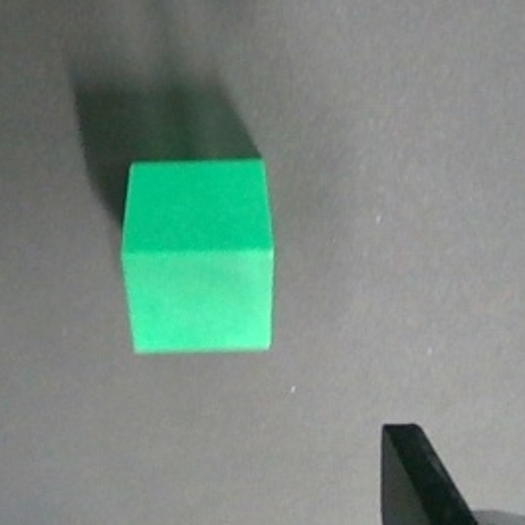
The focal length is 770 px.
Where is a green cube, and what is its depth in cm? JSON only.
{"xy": [195, 218], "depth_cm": 18.3}
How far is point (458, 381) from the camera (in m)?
0.26
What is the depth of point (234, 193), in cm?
19.0
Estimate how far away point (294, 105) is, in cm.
18.9
